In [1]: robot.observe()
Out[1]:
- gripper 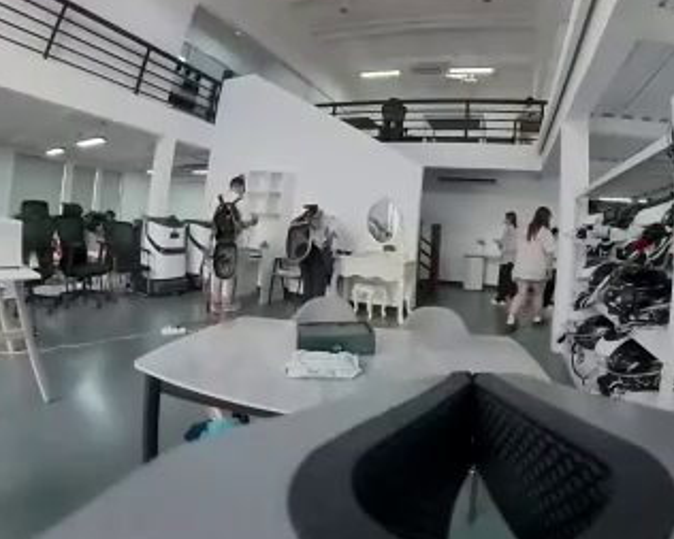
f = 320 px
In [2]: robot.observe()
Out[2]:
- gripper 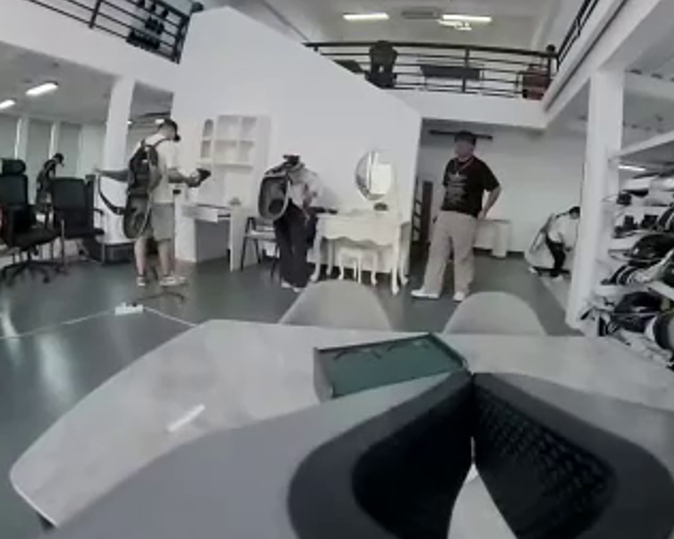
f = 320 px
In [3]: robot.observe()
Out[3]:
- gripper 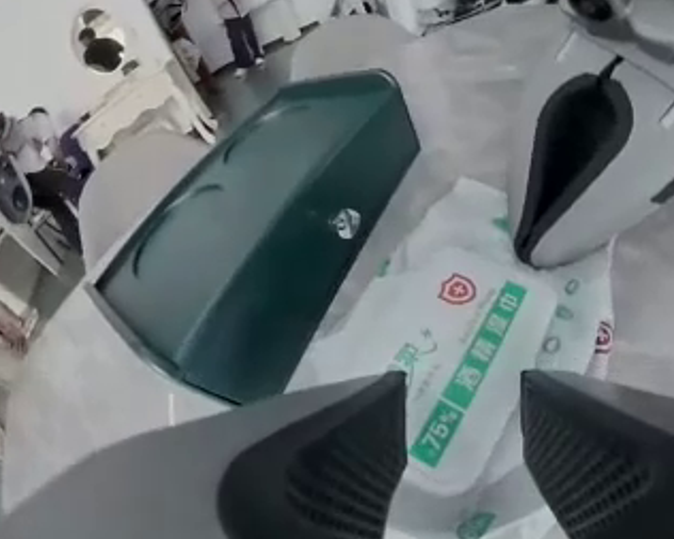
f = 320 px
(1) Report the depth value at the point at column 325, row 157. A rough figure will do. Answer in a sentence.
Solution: The camera sees the point at column 325, row 157 at a depth of 0.2 meters.
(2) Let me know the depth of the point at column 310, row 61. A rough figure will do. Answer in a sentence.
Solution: In this image, the depth of the point at column 310, row 61 is roughly 0.6 meters.
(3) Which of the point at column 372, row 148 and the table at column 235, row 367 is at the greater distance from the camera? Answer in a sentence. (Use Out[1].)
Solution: Seen from the camera, of the point at column 372, row 148 and the table at column 235, row 367 the further one is the point at column 372, row 148.
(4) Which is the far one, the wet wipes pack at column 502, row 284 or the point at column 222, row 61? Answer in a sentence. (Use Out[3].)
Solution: Between the wet wipes pack at column 502, row 284 and the point at column 222, row 61, the one lying at greater depth is the point at column 222, row 61.
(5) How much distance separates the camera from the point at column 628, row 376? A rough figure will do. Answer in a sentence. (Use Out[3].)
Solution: The point at column 628, row 376 is at a depth of 0.1 meters.
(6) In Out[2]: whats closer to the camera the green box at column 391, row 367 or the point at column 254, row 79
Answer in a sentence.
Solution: When the green box at column 391, row 367 and the point at column 254, row 79 are compared by distance to the camera, the closer is the green box at column 391, row 367.
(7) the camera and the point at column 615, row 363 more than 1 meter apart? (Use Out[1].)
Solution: yes
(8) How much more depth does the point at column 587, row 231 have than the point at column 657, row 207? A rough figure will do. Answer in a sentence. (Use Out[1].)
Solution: With the point at column 657, row 207 set to zero depth, the point at column 587, row 231 sits at 1.0 meters.
